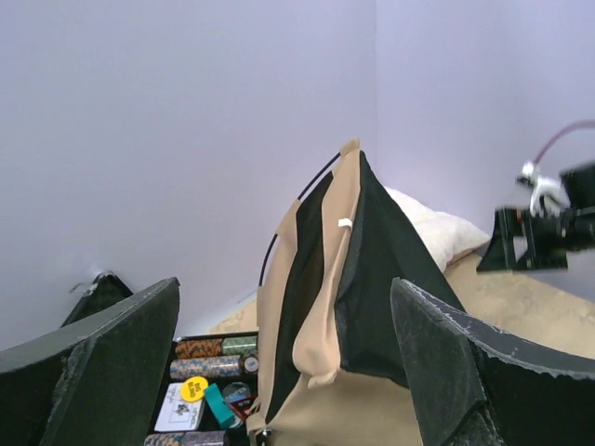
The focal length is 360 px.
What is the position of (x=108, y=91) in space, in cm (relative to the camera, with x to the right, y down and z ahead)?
(-31.2, -21.5, 57.5)

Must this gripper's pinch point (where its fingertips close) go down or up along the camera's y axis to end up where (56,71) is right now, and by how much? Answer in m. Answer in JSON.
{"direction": "up", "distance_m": 0.251}

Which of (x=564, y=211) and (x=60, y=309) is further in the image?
(x=60, y=309)

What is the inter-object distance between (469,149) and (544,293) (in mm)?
367

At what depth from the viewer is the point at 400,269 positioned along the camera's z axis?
0.50 m

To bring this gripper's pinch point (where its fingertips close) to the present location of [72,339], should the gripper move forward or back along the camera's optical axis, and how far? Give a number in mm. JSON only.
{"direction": "back", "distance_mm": 64}

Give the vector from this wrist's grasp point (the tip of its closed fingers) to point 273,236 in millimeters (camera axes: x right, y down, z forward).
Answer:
(-62, 0, 719)

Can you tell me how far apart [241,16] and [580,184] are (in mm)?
624

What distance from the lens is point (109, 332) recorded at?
0.303 feet

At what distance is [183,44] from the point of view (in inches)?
24.62

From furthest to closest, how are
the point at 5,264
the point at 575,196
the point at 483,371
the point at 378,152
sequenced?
the point at 378,152, the point at 5,264, the point at 575,196, the point at 483,371

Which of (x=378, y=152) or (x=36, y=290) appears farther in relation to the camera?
(x=378, y=152)

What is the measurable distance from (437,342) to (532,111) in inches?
31.40

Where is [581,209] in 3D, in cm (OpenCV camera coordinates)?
(37.5, -2.2, 48.3)

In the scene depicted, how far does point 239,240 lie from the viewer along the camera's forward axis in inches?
33.04

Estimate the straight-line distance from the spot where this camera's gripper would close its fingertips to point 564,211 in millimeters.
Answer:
526

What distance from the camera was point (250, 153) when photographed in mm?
787

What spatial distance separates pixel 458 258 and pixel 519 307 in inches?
6.74

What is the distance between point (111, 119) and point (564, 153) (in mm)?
843

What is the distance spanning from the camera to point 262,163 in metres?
0.81

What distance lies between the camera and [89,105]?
56.4 centimetres

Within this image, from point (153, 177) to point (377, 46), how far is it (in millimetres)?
646

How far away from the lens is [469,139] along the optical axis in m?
0.85

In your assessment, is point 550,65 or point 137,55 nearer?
point 137,55

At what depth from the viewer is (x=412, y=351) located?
11.9 centimetres

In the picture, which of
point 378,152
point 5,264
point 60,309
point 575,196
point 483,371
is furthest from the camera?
point 378,152

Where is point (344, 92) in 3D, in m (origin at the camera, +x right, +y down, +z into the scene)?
(0.103, -0.337, 0.912)
